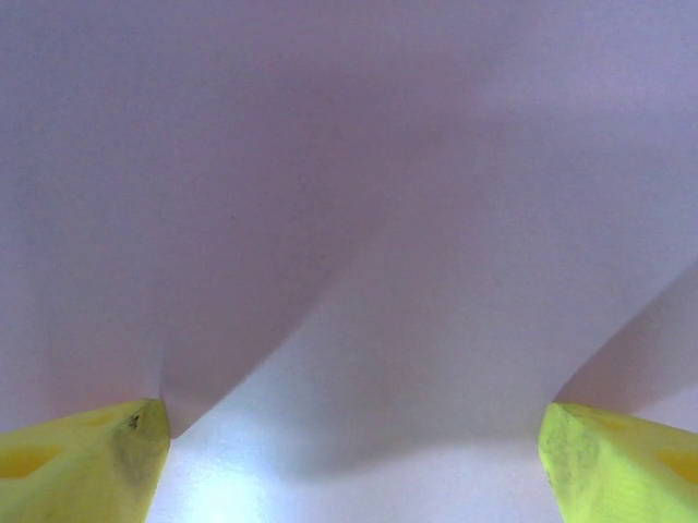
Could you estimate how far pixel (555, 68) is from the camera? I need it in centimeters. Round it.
7
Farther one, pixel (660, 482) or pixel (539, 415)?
pixel (539, 415)
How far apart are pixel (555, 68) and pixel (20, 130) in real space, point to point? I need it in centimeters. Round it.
10
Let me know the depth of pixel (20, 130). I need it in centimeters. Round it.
8
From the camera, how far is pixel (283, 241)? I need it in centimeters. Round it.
8
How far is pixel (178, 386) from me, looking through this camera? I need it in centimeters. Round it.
9
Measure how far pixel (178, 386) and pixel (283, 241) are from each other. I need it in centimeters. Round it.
4
